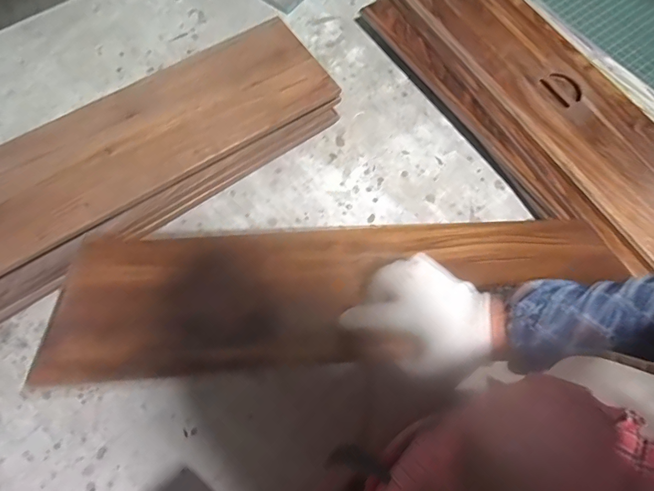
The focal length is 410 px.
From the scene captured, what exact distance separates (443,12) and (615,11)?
1630 mm

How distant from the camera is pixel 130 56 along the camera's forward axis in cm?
75.9

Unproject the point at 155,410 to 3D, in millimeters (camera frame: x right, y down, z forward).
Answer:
(-233, 224, 555)

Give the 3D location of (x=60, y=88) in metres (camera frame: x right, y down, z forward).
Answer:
(-0.480, -0.281, 0.733)

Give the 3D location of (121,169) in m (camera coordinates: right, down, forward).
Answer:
(-0.284, -0.105, 0.563)

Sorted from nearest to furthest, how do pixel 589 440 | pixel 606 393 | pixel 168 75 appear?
pixel 589 440
pixel 606 393
pixel 168 75

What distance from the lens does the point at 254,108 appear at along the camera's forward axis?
0.61 meters

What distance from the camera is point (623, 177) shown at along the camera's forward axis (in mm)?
595

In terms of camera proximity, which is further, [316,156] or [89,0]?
[89,0]

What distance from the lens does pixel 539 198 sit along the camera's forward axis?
24.90 inches

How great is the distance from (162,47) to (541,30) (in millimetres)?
677

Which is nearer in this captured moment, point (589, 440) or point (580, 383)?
point (589, 440)

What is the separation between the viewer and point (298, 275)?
457 mm

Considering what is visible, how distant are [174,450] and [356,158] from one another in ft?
1.70

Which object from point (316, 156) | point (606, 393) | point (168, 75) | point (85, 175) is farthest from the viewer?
point (316, 156)

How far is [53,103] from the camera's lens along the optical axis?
723 mm

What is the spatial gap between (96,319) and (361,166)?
46.9 centimetres

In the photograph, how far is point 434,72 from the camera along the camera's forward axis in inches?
27.61

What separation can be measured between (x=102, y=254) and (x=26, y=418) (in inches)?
11.39

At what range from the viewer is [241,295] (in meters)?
0.43

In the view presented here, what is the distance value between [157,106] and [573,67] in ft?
2.17

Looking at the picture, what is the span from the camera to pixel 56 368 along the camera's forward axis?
1.126ft

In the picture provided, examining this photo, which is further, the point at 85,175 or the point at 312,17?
the point at 312,17
